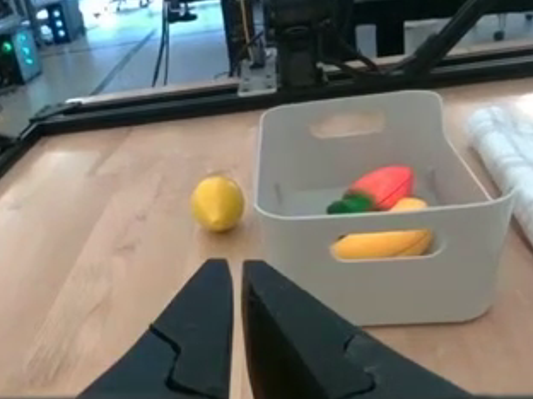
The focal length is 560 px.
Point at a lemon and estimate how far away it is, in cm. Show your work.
Location: (216, 195)
Endpoints: (217, 176), (217, 231)
Apparent size = 231 − 176 = 55 px
True size ≈ 4.6 cm
Depth = focal length × true size / apparent size = 560 × 4.6 / 55 = 46.8 cm
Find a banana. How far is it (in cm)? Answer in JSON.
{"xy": [386, 244], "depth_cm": 32.8}
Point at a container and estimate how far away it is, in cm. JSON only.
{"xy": [330, 138], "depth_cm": 46.6}
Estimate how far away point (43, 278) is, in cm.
43.9
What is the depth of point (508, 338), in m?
0.300
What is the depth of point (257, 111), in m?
0.715
